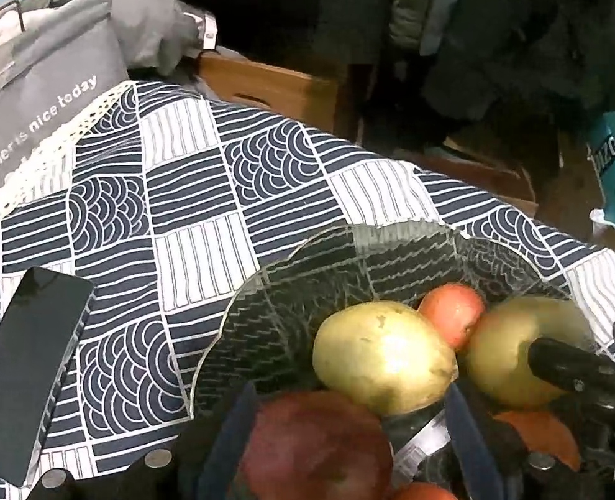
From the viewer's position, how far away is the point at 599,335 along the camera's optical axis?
0.750 feet

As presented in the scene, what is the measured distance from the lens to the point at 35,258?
0.259m

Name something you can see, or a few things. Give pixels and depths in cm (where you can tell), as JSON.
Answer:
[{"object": "clear glass bowl", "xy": [268, 334]}, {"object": "grey printed bag", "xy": [2, 132]}, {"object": "blurred green fruit", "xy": [512, 350], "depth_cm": 17.3}, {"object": "dark phone", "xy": [23, 369]}, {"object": "yellow pear", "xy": [381, 357], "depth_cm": 18.1}, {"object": "red apple", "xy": [318, 462], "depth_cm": 14.6}]

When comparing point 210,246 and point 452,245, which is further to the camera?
point 210,246

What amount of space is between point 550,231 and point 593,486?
267mm

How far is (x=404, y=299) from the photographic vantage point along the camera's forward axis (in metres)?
0.261

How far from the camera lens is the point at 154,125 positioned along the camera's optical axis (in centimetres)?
34.4

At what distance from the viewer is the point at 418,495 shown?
0.154m

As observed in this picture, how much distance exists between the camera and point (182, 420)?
0.683 ft

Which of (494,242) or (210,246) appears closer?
(494,242)

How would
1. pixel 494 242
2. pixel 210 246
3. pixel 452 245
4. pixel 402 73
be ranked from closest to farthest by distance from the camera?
1. pixel 494 242
2. pixel 452 245
3. pixel 210 246
4. pixel 402 73

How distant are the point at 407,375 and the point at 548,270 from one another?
0.549ft

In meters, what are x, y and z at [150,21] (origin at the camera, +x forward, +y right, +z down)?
(0.526, -0.275, -0.391)

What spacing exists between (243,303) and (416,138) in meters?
0.622

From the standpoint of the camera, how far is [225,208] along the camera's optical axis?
0.300 m

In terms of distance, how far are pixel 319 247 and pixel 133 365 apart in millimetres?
151

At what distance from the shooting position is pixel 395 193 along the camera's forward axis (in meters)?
0.293

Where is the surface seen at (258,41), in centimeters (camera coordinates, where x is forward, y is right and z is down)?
(78.1, -12.3, -48.0)
